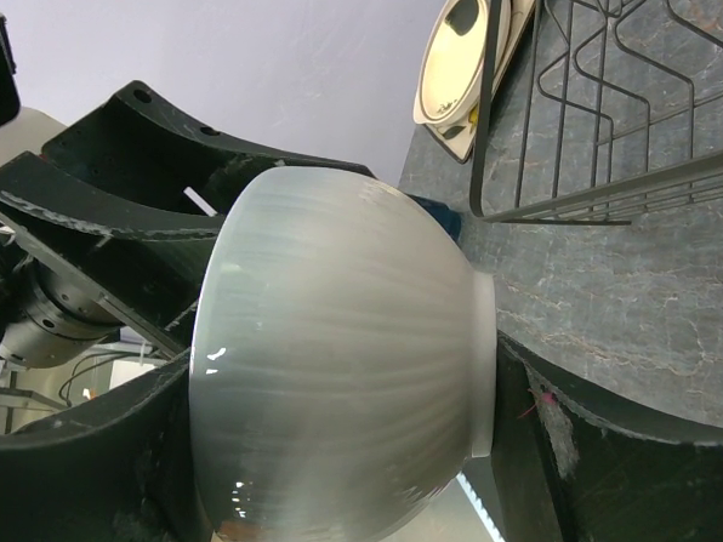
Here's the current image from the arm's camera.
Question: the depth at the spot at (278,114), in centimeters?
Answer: 77.4 cm

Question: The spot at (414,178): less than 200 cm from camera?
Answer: yes

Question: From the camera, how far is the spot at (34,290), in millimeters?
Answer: 217 mm

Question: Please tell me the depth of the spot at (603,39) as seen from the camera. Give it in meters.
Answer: 0.386 m

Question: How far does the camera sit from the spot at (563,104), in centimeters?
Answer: 37.2 cm

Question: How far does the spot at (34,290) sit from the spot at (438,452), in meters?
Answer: 0.202 m

